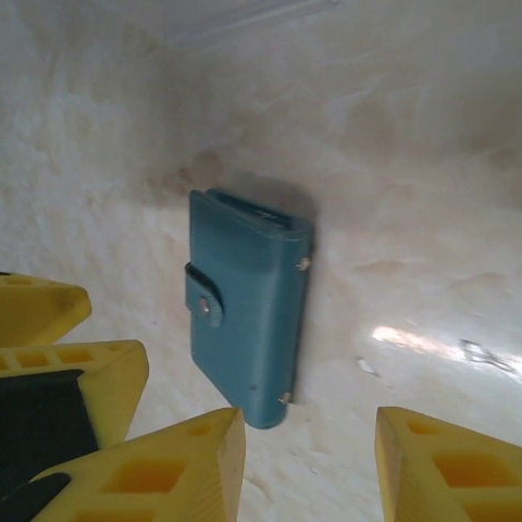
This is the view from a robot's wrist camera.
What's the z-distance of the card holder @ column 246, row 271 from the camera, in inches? 7.4
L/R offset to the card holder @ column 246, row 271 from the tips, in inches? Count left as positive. 1.1
